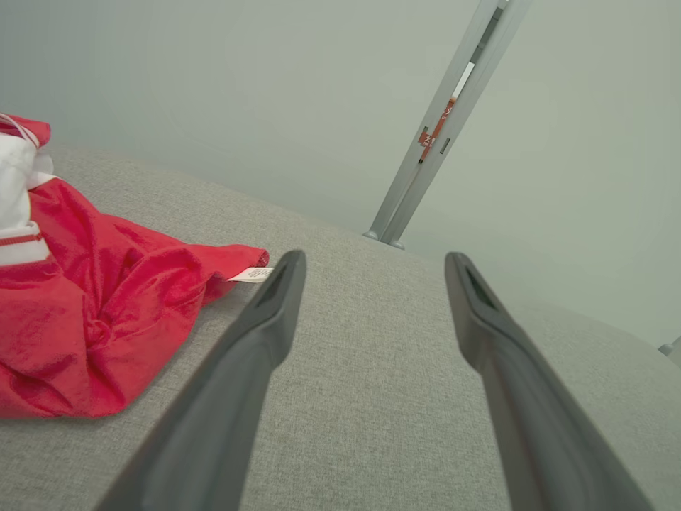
The z-distance from the camera to the spot at pixel (558,408) is 6 cm.
Measured from the camera, the closer of the spot at pixel (7,81) and the spot at pixel (160,178) is the spot at pixel (160,178).
By my estimate, the spot at pixel (364,62) is 62 cm from the camera.
Between the spot at pixel (189,335) and the spot at pixel (273,447), the nearer to the camera turns out to be the spot at pixel (273,447).
From where the picture was taken, the spot at pixel (7,21) is about 60 cm away.
From the spot at pixel (160,178) to the spot at pixel (558,408) it is 46 cm.
